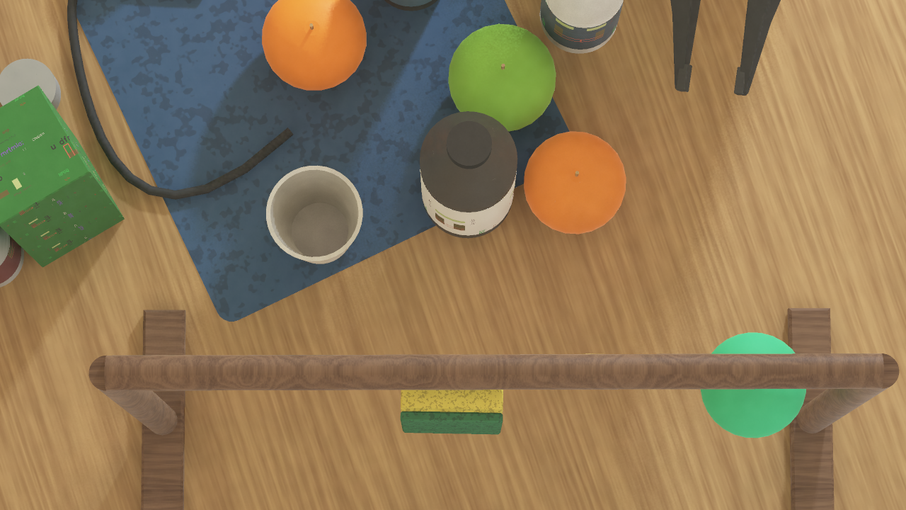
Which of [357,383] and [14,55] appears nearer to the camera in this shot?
[357,383]

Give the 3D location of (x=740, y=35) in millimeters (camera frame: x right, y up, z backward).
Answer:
(211, 161, -2191)

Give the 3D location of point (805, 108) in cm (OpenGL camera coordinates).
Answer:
(25.8, 10.7, -218.4)

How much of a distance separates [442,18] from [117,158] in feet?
0.851

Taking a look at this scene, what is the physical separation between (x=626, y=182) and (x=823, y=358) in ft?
1.368

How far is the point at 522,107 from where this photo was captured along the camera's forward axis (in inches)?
83.55

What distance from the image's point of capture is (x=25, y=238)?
2.041 metres

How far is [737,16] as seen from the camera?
2.193m

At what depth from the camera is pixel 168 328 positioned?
215.0 cm

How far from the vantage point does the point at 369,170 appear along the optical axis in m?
2.177

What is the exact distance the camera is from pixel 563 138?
2124mm

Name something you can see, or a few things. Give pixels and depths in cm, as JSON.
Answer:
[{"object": "sponge", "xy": [451, 411], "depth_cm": 180.4}]

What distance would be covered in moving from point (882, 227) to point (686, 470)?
22.8 cm

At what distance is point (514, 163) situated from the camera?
2.026m

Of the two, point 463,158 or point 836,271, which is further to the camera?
point 836,271

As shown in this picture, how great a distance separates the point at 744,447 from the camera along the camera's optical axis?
7.054 ft

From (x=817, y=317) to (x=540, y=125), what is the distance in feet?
0.803

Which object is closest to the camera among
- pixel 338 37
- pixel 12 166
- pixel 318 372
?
pixel 318 372
